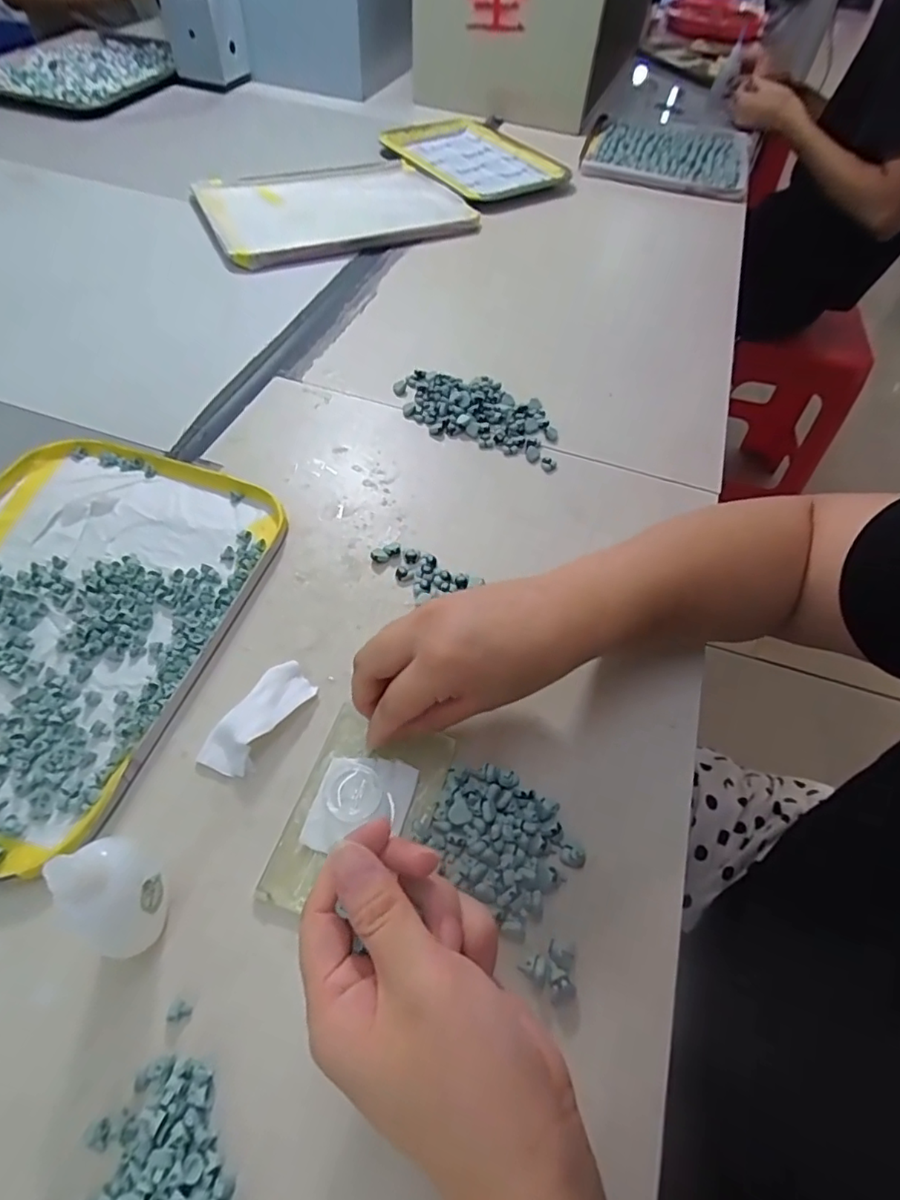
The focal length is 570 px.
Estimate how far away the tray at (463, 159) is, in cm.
80.7
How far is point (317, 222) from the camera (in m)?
0.689
